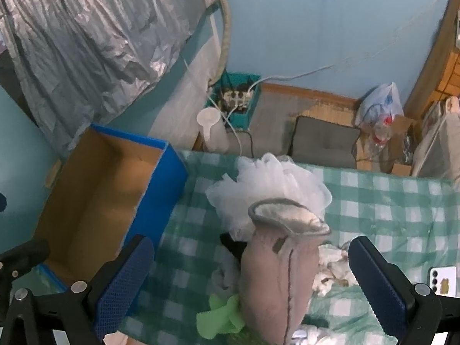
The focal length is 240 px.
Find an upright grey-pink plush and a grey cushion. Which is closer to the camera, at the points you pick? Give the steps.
Upright grey-pink plush: pixel (279, 275), depth ≈ 25.0 cm
Grey cushion: pixel (325, 145), depth ≈ 97.8 cm
Comparison: 25.0 < 97.8
Answer: upright grey-pink plush
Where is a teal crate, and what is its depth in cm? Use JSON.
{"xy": [237, 99], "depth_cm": 134.3}
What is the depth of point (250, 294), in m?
0.269
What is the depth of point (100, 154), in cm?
45.3
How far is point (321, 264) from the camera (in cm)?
33.1
